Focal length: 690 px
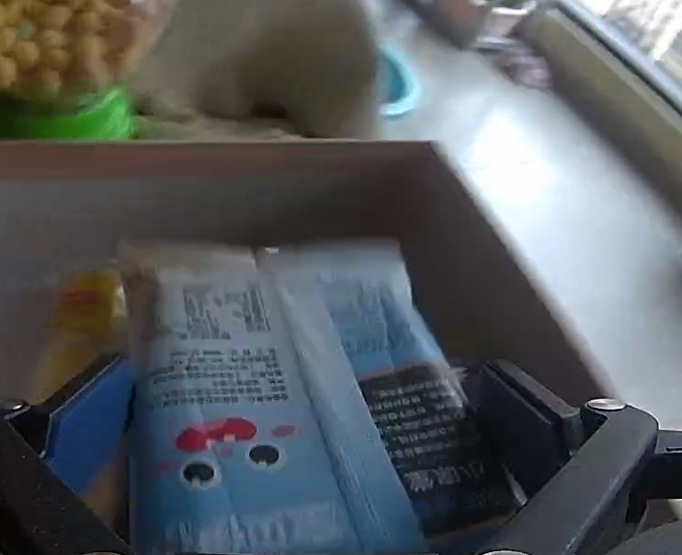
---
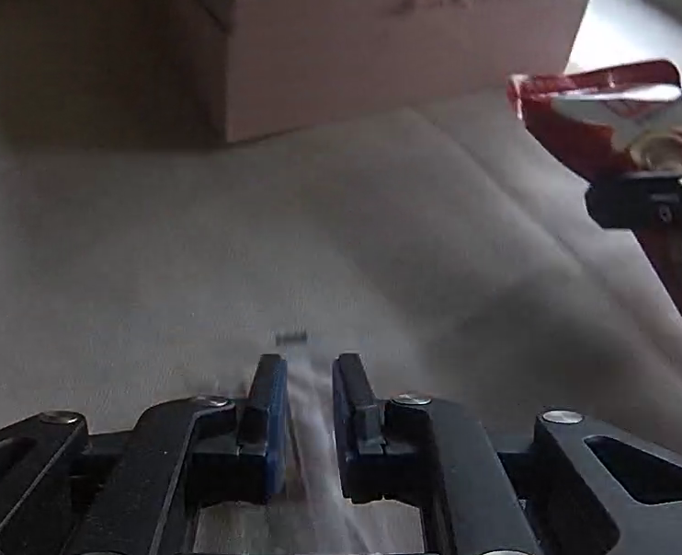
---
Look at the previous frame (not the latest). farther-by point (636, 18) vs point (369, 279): 193.2 cm
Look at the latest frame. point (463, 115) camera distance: 31.5 cm
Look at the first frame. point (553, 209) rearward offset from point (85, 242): 138.9 cm
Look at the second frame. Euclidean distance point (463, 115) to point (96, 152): 16.7 cm
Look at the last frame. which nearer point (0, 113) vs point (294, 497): point (294, 497)
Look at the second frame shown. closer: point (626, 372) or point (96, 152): point (626, 372)
